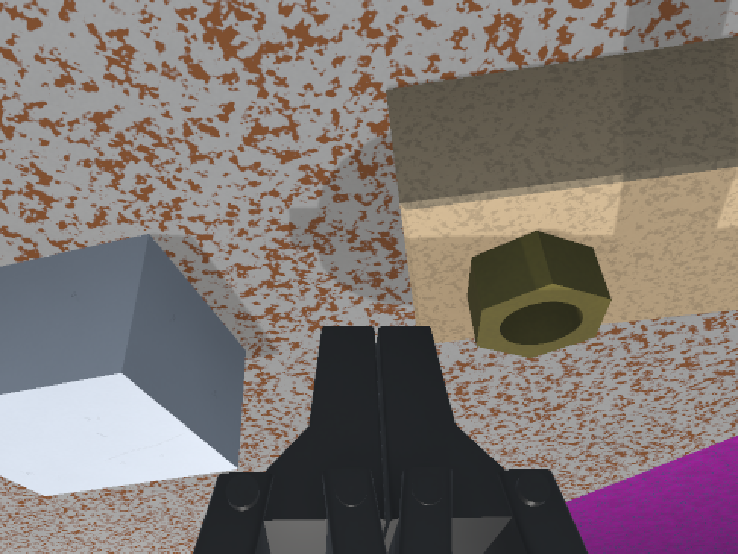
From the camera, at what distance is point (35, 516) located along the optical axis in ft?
0.953

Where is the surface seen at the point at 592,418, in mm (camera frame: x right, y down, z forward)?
(79, 50, 232)

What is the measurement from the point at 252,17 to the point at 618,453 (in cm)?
23.1

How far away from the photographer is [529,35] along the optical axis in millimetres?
103

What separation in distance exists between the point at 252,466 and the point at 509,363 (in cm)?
11.6

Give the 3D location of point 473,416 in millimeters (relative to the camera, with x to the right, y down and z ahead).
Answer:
(36, 48, 226)

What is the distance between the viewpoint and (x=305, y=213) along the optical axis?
0.440 ft

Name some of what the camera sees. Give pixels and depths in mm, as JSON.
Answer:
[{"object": "nut", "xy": [536, 280], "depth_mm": 94}, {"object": "box", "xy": [608, 173], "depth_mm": 91}, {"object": "block", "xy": [75, 372], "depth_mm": 120}]

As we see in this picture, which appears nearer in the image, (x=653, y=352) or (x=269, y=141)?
(x=269, y=141)

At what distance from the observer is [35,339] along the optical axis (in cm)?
12.7

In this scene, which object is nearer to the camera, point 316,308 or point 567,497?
point 316,308

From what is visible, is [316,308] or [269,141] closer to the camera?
[269,141]

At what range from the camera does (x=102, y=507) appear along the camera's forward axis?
0.935ft

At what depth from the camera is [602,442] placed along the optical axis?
25.2cm

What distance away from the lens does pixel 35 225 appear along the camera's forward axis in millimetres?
132

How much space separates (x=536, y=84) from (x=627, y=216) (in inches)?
1.02

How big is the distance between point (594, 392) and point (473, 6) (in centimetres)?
15.3

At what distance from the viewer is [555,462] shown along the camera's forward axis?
267mm
